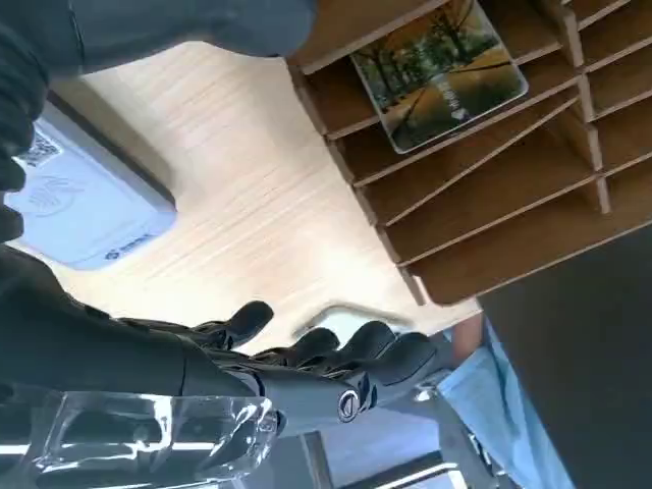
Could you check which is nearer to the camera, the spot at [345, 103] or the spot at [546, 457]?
the spot at [345, 103]
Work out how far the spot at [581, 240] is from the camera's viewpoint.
217 mm
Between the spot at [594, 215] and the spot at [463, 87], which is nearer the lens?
the spot at [463, 87]
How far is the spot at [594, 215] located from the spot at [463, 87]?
102 mm
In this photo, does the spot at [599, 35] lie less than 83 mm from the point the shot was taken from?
no
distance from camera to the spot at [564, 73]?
180 mm
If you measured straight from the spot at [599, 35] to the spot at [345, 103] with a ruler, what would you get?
108 mm
